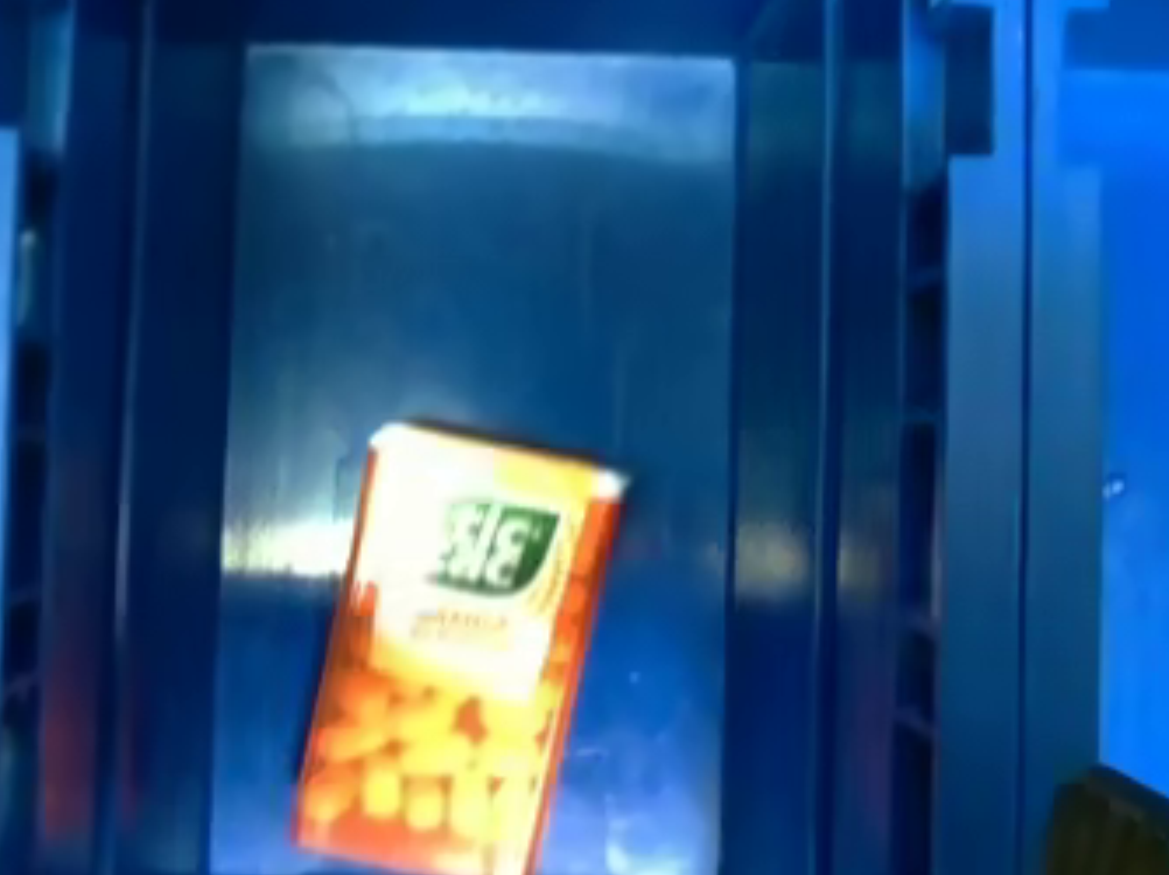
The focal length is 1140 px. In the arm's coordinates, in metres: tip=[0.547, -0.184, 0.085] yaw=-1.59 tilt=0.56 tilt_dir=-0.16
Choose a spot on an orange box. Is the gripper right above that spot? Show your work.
Orange box: pixel (488, 516)
Going straight down, the gripper lands at: (461, 698)
Gap right in the image ≈ 0.003 m
Gap up in the image ≈ 0.026 m
Image right, in the arm's axes = (cos(yaw), sin(yaw)) = (cos(-1.59), sin(-1.59)) = (-0.019, -1.000)
Image up, in the arm's axes = (-sin(yaw), cos(yaw)) = (1.000, -0.019)
Move = gap right × image right + gap up × image up = 0.003 × (-0.019, -1.000) + 0.026 × (1.000, -0.019) = (0.026, -0.003) m
New position = tip + move = (0.547, -0.184) + (0.026, -0.003) = (0.573, -0.187) m
Distance to move = √(0.026² + (-0.003)²) = 0.026 m
Lined up (within 0.02 m)? 0.026 ≥ 0.02, so no
